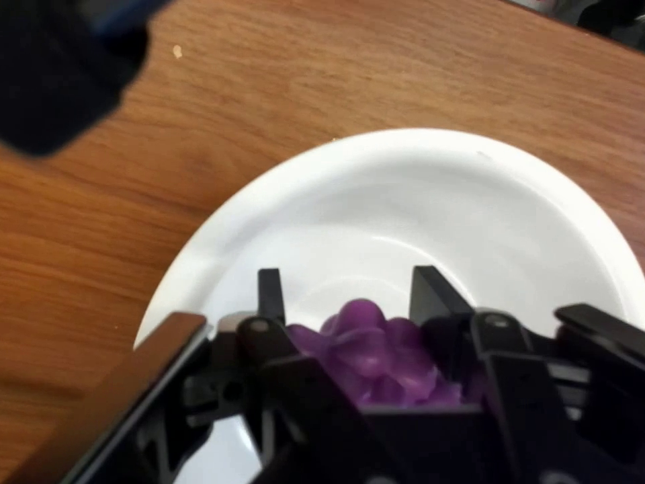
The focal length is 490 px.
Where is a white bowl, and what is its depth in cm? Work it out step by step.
Pixel: (394, 200)
Edges: (192, 237), (618, 230)
Apparent size = sqrt((618 - 192)^2 + (237 - 230)^2) = 426 px
Physical size ≈ 15.6 cm
Depth = focal length * physical size / apparent size = 490 * 15.6 / 426 = 17.9 cm
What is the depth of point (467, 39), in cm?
24.3
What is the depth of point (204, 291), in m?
0.18
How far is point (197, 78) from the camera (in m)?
0.23
